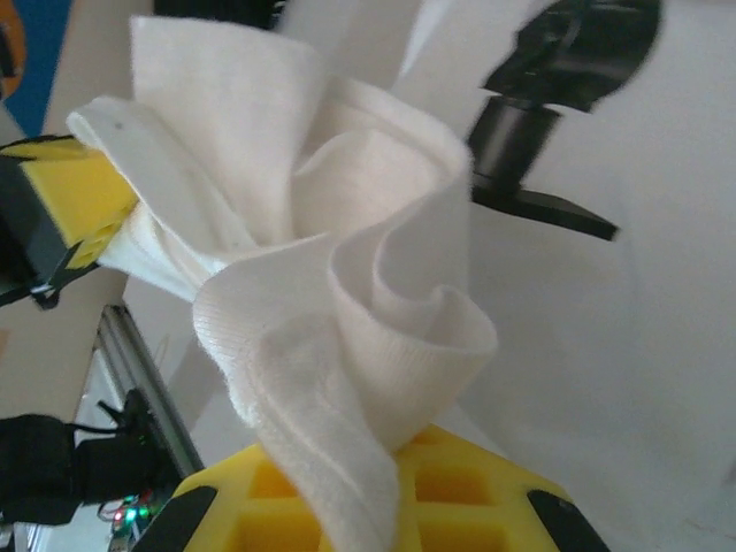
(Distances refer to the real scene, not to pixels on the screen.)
**How far apart, point to point, are the spot at pixel [221, 468] and the spot at pixel [137, 79]?**
Estimated: 15.0 cm.

**Estimate the real-world distance between the spot at pixel [366, 340] and the spot at pixel [67, 451].**
~45.3 cm

**If you measured from the camera, would the spot at pixel [137, 79] or the spot at pixel [67, 451] be closer?**
The spot at pixel [137, 79] is closer to the camera.

**Report the depth value at the spot at pixel [447, 59].**
Close to 25.9 cm.

**How far from the spot at pixel [447, 59] is the spot at pixel [675, 86]?**
Roughly 12.4 cm.

**Could you check which is nearer to the camera, the spot at pixel [567, 96] or the spot at pixel [366, 340]?**
The spot at pixel [366, 340] is in front.

